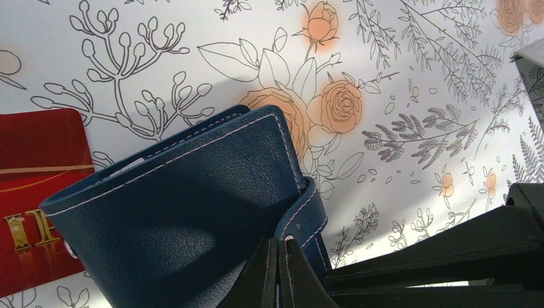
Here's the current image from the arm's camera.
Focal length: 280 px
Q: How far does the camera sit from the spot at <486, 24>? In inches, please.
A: Around 7.4 in.
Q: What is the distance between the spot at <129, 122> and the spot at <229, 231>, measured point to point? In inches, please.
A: Around 2.0 in.
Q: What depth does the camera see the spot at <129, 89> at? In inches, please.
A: Around 3.7 in.
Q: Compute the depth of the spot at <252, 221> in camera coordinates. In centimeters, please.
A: Around 10.0 cm.
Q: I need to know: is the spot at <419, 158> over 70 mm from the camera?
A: Yes.
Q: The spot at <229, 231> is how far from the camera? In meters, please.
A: Around 0.097 m.
